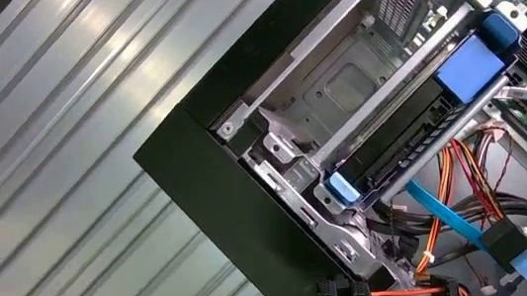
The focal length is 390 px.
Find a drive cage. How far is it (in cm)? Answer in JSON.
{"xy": [326, 92], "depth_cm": 34.5}
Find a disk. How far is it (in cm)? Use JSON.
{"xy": [415, 126], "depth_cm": 19.2}
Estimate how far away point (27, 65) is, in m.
0.379
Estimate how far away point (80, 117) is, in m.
0.376
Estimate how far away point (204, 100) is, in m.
0.181
